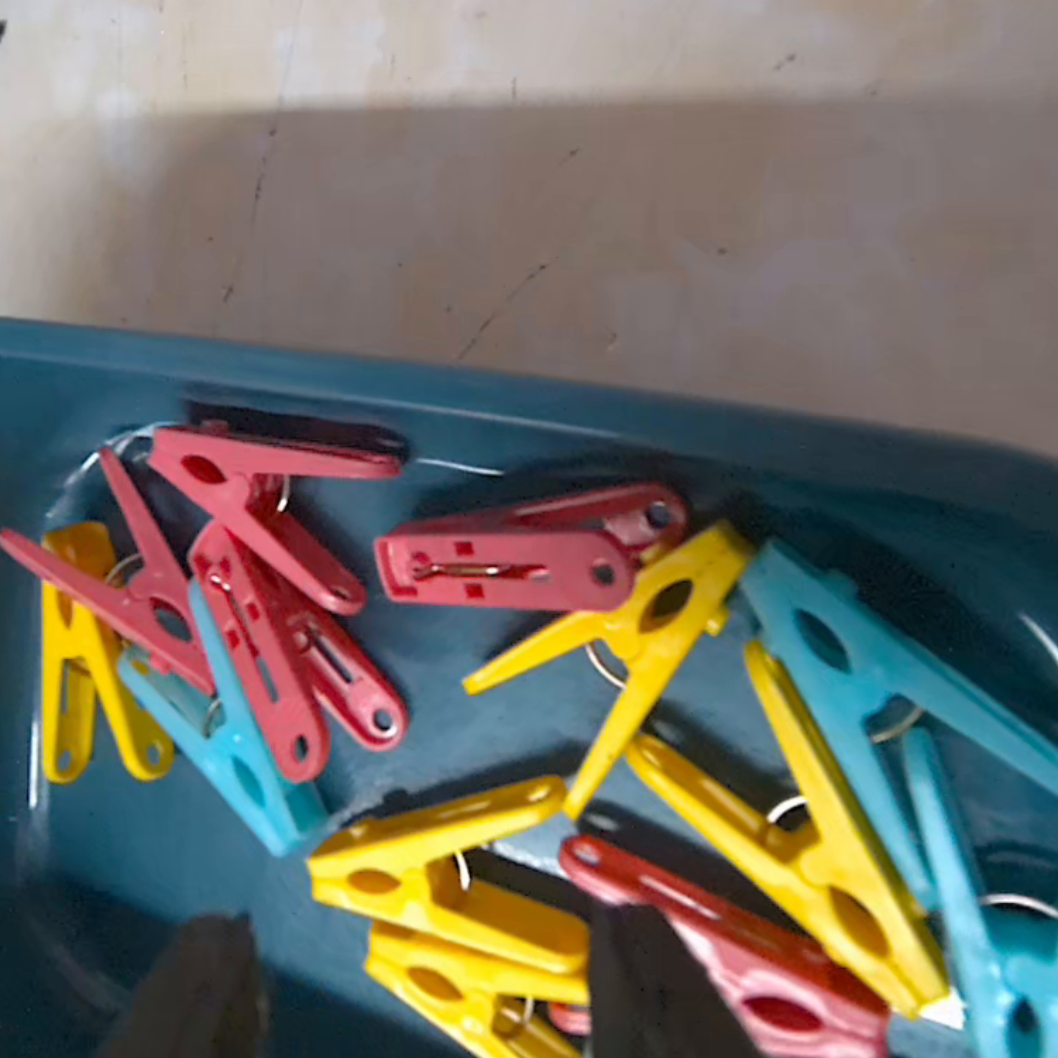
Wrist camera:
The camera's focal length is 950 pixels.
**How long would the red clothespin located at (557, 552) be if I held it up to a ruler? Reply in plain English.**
The span of the red clothespin located at (557, 552) along its longest direction is 2.2 inches.

